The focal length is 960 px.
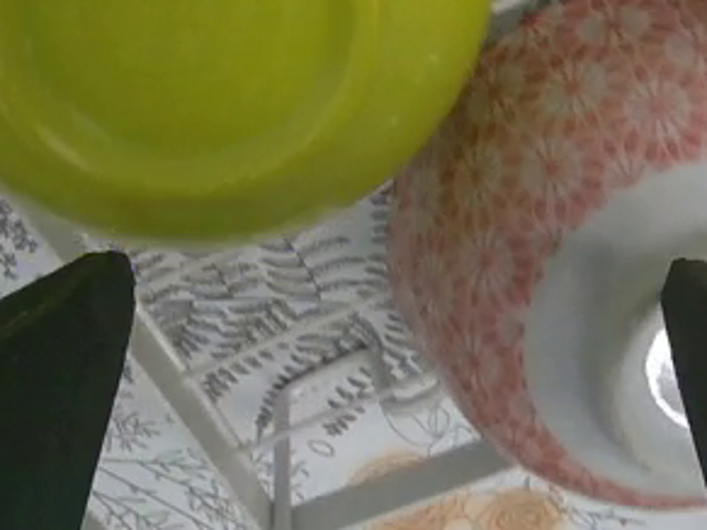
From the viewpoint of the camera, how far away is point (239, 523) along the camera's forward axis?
323 millimetres

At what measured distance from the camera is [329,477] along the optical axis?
31.3cm

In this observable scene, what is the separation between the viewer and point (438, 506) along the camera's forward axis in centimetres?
32.4

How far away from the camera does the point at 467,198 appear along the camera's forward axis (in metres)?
0.174

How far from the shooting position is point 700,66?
16.1 cm

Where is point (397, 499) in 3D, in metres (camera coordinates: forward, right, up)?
(0.320, 0.015, -0.076)

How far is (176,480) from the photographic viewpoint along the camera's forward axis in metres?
0.310

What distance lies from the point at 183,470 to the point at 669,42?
0.208 meters

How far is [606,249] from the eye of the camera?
0.156m

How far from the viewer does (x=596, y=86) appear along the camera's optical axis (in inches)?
6.41

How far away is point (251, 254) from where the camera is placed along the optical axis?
26.7 cm

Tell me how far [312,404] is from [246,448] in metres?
0.025

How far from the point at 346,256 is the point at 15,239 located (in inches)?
3.51

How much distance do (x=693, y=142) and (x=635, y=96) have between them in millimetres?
13

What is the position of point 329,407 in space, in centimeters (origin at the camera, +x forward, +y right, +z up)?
(29.8, -0.7, -4.3)

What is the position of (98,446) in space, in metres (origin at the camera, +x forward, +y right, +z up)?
(0.144, -0.037, -0.026)

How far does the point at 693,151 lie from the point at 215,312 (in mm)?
158
